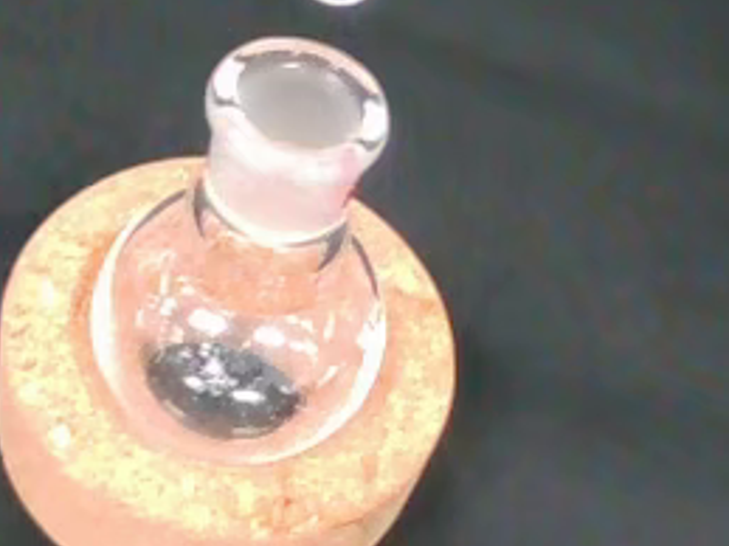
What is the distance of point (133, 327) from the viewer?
294 mm

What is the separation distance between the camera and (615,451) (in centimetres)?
34.4

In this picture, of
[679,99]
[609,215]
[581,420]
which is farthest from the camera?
[679,99]

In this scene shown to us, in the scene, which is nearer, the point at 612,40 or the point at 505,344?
the point at 505,344

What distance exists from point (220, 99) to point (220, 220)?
0.070 ft

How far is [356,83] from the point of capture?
0.863ft

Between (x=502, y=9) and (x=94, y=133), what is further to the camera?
(x=502, y=9)

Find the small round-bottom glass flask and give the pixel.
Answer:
(254, 285)

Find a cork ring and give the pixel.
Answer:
(223, 389)

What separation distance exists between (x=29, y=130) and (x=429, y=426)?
0.109 meters

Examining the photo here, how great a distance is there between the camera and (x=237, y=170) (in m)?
0.257

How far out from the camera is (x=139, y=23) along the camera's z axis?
0.377m

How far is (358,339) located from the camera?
30.0cm

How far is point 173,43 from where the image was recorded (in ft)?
1.235

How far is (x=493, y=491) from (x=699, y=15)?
150 mm

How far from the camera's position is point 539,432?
34.3 cm

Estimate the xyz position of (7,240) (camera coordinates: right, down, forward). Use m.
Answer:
(-0.068, -0.006, 0.340)

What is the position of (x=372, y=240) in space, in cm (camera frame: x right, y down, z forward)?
(0.2, -0.6, 32.3)

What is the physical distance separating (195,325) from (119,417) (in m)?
0.020
